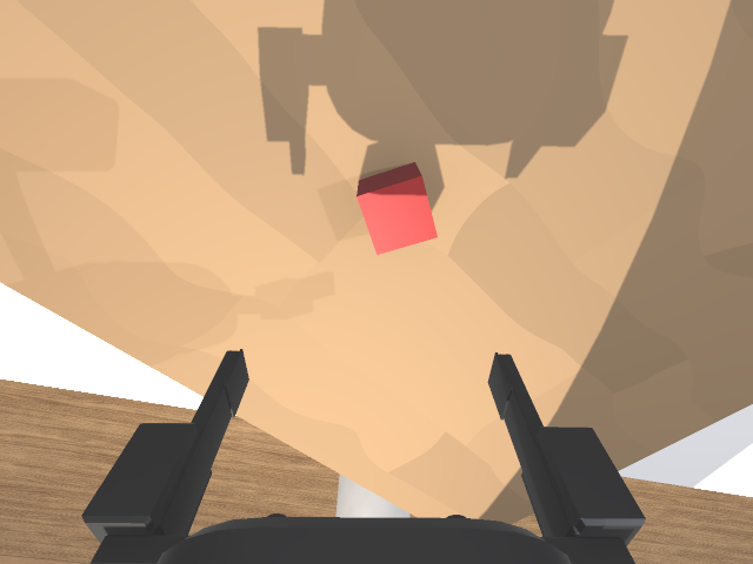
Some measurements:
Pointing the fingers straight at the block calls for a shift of 0.5 inches to the right and 1.4 inches up.
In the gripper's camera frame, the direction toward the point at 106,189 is up.
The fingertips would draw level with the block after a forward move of 2.7 inches.
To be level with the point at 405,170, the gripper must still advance 3.5 inches.
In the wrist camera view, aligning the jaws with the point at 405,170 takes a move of 0.7 inches to the right and 1.9 inches up.
